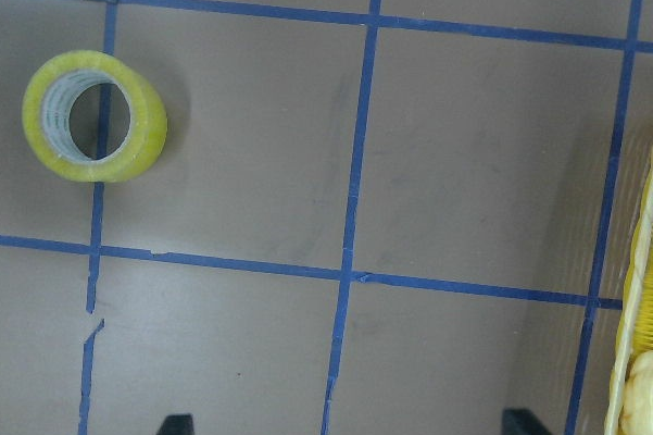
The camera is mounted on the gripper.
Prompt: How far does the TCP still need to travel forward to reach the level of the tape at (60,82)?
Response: 28.6 cm

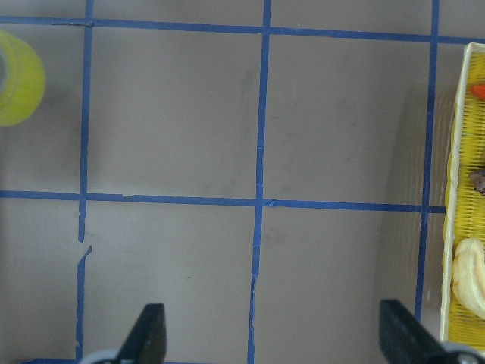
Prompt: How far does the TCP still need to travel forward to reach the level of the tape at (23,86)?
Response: 26.8 cm

